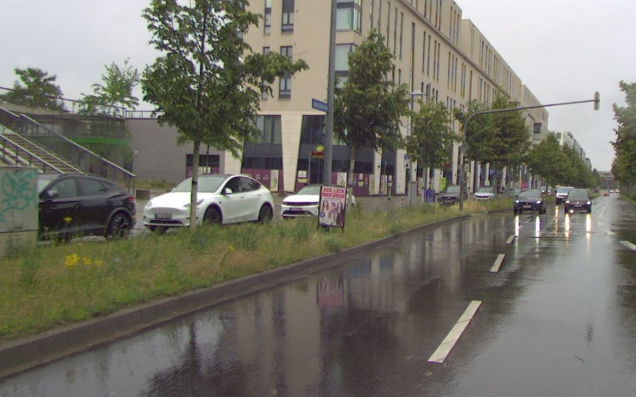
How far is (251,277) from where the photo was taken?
347 inches

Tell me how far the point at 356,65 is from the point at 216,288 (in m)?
14.5

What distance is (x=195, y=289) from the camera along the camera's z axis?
25.0ft

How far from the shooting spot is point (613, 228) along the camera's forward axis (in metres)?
22.6

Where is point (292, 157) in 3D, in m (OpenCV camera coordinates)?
(-2.19, -3.46, 56.65)

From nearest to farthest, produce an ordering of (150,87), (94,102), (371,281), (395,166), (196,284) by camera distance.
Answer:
(196,284) < (371,281) < (150,87) < (94,102) < (395,166)

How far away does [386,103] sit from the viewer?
67.4 ft

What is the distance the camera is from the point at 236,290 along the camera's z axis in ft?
27.3

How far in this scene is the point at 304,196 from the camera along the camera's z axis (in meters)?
24.4

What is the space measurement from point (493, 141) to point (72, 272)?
4109cm

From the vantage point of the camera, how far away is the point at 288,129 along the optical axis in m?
56.8

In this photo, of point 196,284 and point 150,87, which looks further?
point 150,87

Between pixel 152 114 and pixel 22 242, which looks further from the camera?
pixel 152 114

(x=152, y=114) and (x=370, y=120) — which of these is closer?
(x=152, y=114)

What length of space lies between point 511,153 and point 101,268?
167 ft

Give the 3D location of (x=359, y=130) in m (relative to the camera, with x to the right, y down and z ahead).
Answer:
(1.37, -2.15, 20.82)

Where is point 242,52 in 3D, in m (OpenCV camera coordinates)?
(-1.51, -2.84, 13.02)

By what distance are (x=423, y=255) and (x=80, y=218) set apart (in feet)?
64.5

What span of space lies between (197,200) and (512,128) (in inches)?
1355

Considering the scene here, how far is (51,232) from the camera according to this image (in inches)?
406

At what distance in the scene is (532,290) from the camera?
8869 millimetres

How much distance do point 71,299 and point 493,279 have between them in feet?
20.1

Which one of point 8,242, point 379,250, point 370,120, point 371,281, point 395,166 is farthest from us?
point 395,166
